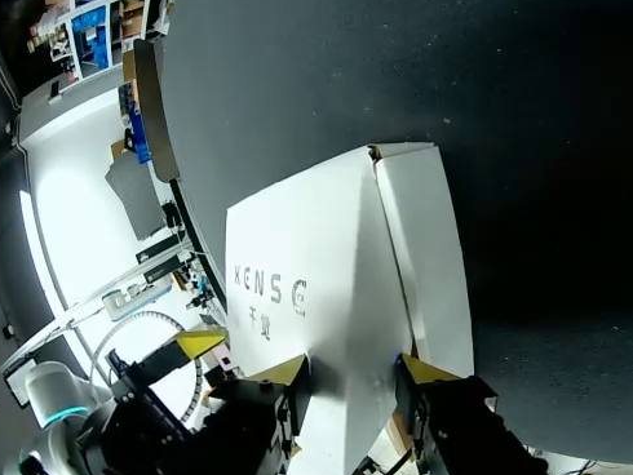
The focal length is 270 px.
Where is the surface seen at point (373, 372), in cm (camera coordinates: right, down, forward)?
(2.2, 5.4, 9.7)

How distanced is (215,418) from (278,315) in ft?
0.243

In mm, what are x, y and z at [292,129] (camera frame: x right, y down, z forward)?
(-19, -77, 184)

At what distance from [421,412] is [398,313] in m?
0.041

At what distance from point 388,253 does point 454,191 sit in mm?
43

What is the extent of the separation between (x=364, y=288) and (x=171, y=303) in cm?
331.5

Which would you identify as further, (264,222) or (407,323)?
(264,222)

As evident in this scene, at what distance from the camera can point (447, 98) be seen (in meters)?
0.090

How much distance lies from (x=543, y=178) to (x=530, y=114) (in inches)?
0.94

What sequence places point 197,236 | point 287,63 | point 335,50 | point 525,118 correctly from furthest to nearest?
point 197,236
point 287,63
point 335,50
point 525,118

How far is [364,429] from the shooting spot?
94mm

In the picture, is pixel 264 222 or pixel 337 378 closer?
pixel 337 378

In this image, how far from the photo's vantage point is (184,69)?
0.369m

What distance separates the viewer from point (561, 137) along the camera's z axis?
59 millimetres

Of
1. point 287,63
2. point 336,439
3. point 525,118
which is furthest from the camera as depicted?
point 287,63

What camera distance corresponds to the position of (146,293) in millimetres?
1437

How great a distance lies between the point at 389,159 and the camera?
8.6cm

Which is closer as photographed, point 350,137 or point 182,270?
point 350,137

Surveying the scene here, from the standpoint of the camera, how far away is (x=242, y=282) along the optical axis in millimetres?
181

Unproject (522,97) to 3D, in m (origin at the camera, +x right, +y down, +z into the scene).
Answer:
(0.068, -0.052, 0.065)

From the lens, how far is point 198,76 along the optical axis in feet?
1.044

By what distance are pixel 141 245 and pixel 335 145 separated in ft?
10.994

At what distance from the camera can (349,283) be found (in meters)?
0.093
